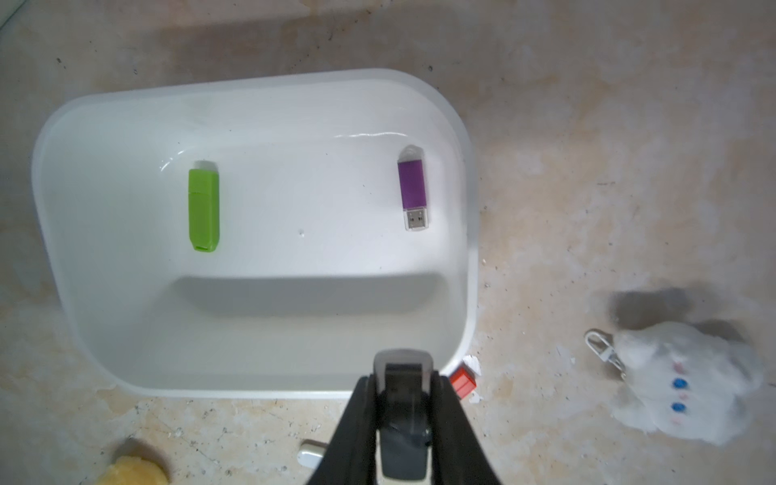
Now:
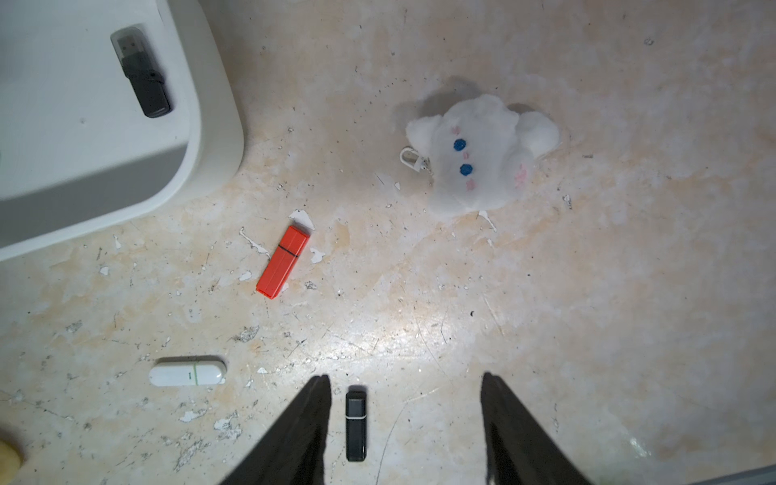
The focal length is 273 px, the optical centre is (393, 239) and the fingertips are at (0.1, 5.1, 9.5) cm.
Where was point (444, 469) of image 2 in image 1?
out of view
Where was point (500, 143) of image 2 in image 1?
[725, 401]
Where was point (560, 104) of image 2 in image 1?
[764, 331]
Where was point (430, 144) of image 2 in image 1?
[643, 366]
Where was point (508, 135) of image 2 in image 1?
[734, 393]
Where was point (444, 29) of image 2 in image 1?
[670, 234]
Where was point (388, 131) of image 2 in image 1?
[581, 310]
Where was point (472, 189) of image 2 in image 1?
[677, 425]
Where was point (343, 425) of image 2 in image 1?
out of view
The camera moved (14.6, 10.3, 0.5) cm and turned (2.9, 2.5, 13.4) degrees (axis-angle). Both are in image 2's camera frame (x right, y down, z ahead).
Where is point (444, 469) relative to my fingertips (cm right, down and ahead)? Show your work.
Match in image 1: out of view, so can't triangulate
Depth by eye ≈ 24.1 cm
Right of the camera ≈ 4.5 cm
Down from the camera ≈ 19.1 cm
From the fingertips = (right, down, depth) − fingertips = (4.5, 19.1, 24.1) − (0.1, 5.1, 9.5) = (4.4, 14.0, 14.6) cm
Between the fingers? no
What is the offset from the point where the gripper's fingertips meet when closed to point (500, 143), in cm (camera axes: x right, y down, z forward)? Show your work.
Match in image 1: (725, 401)
Lens distortion: small
Without the rotation = (725, 401) rotated by (-2.9, -2.5, -13.4) degrees = (733, 332)
Parallax in x = 733 − 500 = 233 px
Pixels from centre = 733 − 393 = 340 px
Depth = (focal length × move right − pixels from centre × move ahead) ÷ parallax = (273 × 14.6 − 340 × 0.5) ÷ 233 = (3985.8 − 170) ÷ 233 = 3815.8 ÷ 233 = 16.4 cm
Right of the camera ≈ 6.4 cm
Down from the camera ≈ -5.3 cm
From the fingertips = (right, down, depth) − fingertips = (6.4, -5.3, 16.4) − (0.1, 5.1, 9.5) = (6.3, -10.4, 6.9) cm
Between the fingers? no
